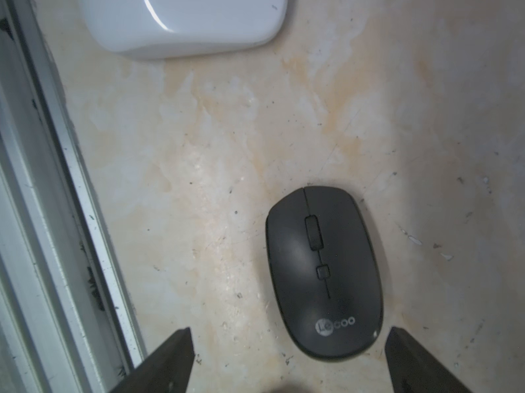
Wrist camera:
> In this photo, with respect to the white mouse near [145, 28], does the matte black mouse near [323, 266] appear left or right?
right
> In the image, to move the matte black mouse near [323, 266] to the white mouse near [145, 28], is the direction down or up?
up
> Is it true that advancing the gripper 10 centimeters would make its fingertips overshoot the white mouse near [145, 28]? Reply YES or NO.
YES
